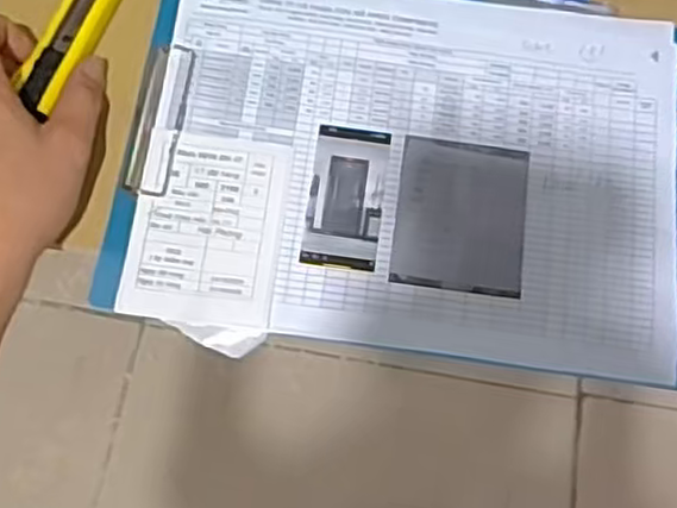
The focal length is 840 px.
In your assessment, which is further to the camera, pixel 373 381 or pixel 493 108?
pixel 373 381

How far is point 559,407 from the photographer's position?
1.535m

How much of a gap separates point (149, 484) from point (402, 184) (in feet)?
3.847

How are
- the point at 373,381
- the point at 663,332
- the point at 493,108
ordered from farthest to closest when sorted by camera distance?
1. the point at 373,381
2. the point at 493,108
3. the point at 663,332

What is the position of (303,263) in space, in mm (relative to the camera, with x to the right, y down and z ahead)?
(-19, 5, 457)

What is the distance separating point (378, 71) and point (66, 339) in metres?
1.252

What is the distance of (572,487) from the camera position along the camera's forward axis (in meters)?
1.488

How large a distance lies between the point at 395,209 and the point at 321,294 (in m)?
0.064

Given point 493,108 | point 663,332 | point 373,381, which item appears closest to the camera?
point 663,332

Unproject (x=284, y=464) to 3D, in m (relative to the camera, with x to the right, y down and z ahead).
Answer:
(-0.097, 0.381, 1.516)

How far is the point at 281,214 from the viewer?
465 millimetres

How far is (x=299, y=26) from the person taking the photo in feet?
1.652

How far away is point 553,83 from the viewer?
500 mm

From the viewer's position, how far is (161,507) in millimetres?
1478

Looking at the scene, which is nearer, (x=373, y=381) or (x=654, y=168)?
(x=654, y=168)

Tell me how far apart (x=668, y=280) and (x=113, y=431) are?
126.1 centimetres

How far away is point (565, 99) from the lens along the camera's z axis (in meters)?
0.497

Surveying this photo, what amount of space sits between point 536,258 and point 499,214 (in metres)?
0.032

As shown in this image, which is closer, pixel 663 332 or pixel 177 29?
pixel 663 332

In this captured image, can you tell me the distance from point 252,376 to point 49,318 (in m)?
0.396

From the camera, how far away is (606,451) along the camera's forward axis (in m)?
1.506

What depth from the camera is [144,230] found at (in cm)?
45.8

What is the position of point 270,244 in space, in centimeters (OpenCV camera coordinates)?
(-3.7, -0.5, 45.8)
